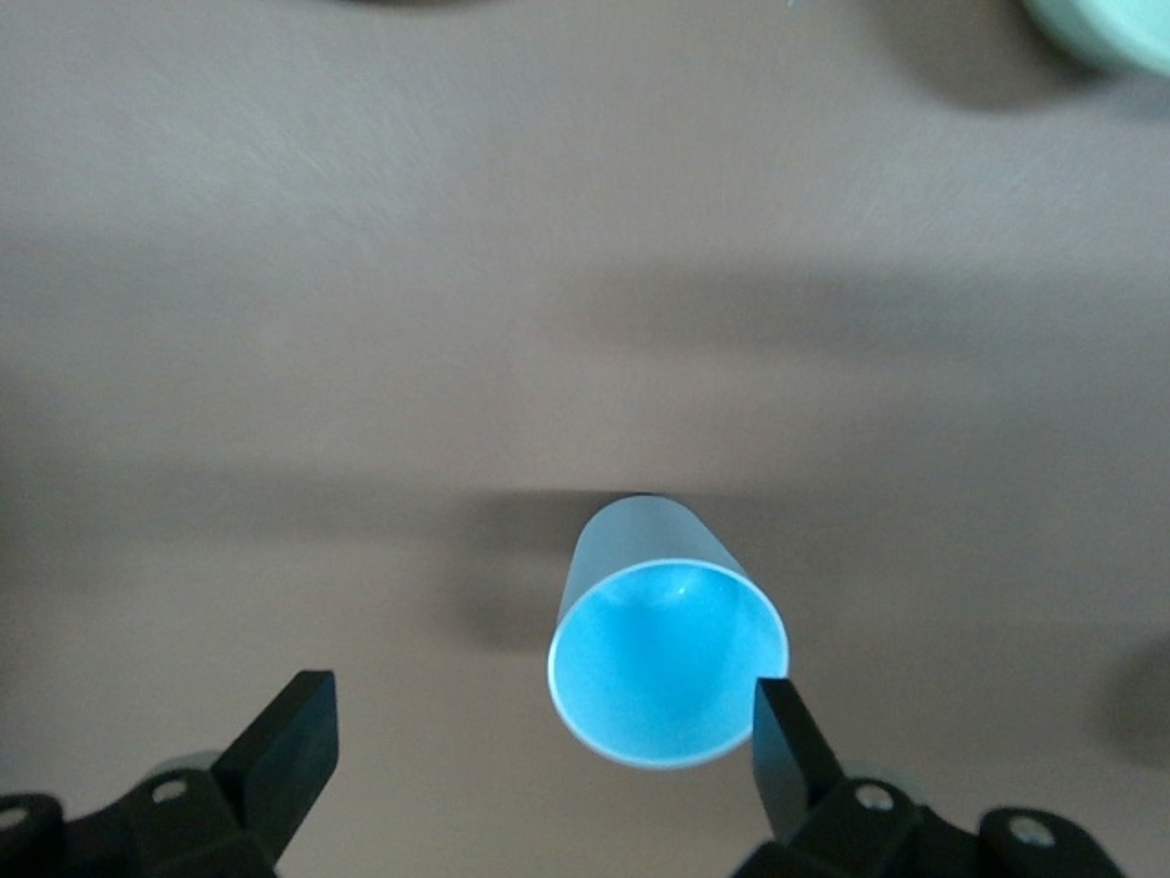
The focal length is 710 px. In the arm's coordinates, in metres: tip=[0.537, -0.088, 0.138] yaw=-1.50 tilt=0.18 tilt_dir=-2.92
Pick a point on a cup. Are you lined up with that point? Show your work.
Cup: pixel (668, 635)
Spot straight below the gripper: (556, 507)
Offset right in the picture ≈ 0.044 m
Offset up in the picture ≈ -0.051 m
Picture right, in the arm's axes = (cos(yaw), sin(yaw)) = (cos(-1.50), sin(-1.50)) = (0.071, -0.997)
Picture up, in the arm's axes = (-sin(yaw), cos(yaw)) = (0.997, 0.071)
Move = offset right × picture right + offset up × picture up = 0.044 × (0.071, -0.997) + (-0.051) × (0.997, 0.071) = (-0.048, -0.047) m
New position = tip + move = (0.537, -0.088) + (-0.048, -0.047) = (0.489, -0.135) m
Distance to move = √((-0.048)² + (-0.047)²) = 0.067 m
Lined up (within 0.02 m)? 0.067 ≥ 0.02, so no
